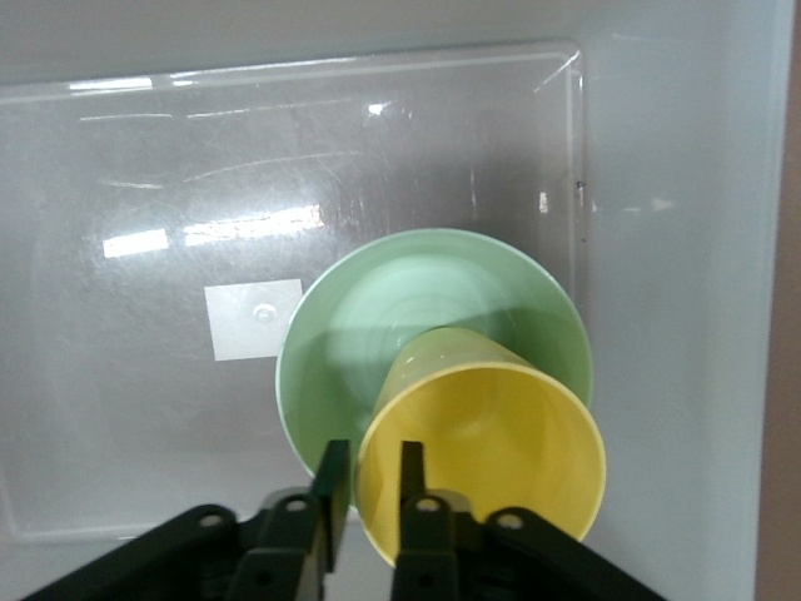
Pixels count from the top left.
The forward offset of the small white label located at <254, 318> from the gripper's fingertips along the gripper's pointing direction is 6.2 centimeters.
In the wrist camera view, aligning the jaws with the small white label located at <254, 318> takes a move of 5.8 centimeters left and 5.1 centimeters up.
